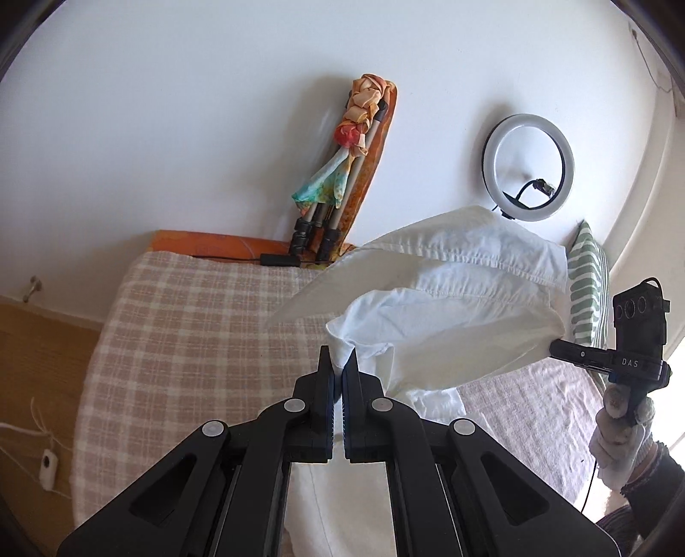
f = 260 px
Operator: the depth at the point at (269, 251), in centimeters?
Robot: 44.0
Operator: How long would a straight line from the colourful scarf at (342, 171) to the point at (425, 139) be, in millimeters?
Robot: 186
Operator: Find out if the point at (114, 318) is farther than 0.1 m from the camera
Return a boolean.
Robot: true
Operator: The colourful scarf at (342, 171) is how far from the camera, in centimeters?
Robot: 35.2
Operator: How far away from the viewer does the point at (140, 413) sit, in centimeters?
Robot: 17.1
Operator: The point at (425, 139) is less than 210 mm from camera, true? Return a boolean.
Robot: false
